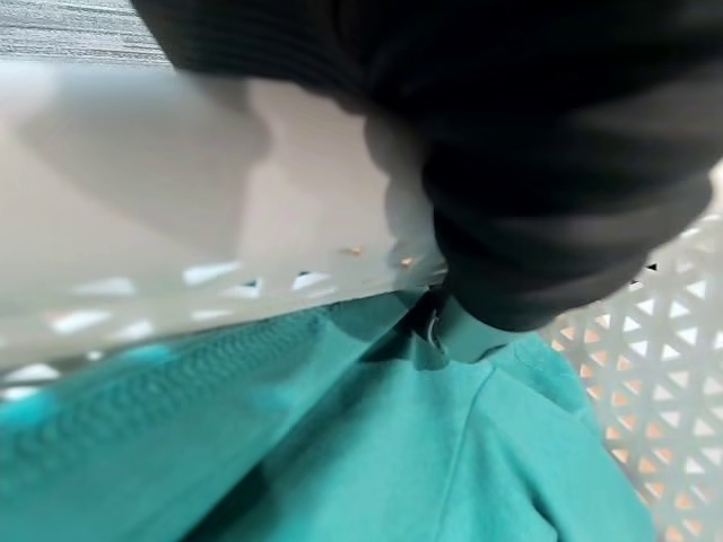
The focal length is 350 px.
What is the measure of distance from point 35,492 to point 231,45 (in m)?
0.09

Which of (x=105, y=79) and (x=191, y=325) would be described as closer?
(x=105, y=79)

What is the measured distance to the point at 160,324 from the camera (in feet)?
0.23

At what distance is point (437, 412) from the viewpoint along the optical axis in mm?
100

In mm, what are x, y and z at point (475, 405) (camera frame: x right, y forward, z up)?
(32, 109, -36)

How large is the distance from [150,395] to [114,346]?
0.048 ft

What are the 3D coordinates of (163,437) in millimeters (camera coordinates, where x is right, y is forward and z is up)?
(-44, 76, -31)

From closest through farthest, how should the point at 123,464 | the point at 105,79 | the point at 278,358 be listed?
1. the point at 105,79
2. the point at 123,464
3. the point at 278,358

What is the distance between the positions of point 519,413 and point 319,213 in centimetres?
9.3

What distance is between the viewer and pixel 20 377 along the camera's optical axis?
6.5cm

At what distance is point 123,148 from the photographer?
0.167 ft

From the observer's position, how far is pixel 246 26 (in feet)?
0.19

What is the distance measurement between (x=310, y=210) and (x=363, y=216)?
0.01m

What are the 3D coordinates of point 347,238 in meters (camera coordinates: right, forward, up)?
(-0.005, 0.078, 0.012)

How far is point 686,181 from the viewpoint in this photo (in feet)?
0.18

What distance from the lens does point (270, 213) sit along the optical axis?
0.07 metres

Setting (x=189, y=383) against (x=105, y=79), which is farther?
(x=189, y=383)

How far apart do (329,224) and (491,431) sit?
0.260 feet

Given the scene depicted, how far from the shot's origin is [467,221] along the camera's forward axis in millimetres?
71

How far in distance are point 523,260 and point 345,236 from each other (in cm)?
3.7

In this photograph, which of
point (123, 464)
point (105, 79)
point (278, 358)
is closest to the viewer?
point (105, 79)

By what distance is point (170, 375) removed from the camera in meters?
0.08

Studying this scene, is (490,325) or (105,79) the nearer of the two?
(105,79)
